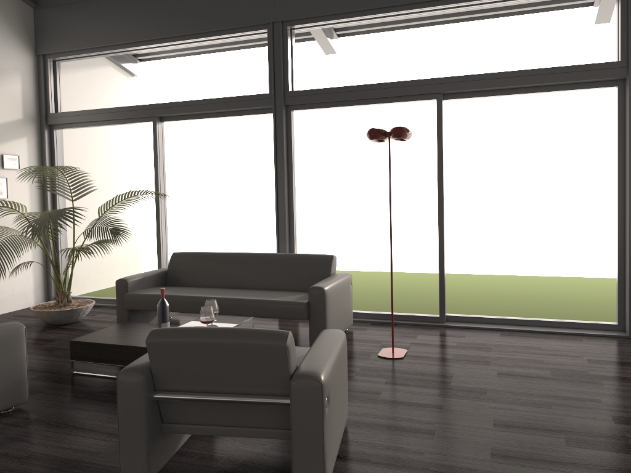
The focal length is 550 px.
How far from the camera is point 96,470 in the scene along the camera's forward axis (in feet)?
8.55

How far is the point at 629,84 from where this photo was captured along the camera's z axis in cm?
457

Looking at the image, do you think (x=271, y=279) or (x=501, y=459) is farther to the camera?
(x=271, y=279)

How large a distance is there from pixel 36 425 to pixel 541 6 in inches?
256

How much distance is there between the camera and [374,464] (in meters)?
2.60

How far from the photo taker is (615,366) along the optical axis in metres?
3.95

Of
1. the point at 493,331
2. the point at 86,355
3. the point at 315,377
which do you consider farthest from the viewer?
the point at 493,331

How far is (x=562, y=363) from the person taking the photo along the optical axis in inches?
159

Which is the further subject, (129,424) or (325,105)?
(325,105)

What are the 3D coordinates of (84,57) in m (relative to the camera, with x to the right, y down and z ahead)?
(-2.82, -1.93, 6.67)

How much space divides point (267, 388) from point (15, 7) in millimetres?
6155

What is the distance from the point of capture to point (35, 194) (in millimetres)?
6690

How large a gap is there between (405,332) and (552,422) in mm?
2045

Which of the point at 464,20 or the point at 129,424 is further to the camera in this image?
the point at 464,20

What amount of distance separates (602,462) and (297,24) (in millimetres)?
4590

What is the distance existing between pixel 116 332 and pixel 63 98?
4.14m

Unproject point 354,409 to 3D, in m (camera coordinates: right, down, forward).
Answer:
(0.23, 1.16, 3.26)

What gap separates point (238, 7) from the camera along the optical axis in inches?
226

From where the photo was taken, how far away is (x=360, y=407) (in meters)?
3.30

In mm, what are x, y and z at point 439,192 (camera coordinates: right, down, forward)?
(1182, -219, 5223)

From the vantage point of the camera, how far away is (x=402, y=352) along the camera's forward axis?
172 inches

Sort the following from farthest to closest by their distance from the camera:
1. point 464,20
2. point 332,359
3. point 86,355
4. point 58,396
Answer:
point 464,20
point 86,355
point 58,396
point 332,359

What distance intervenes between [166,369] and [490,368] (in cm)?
250
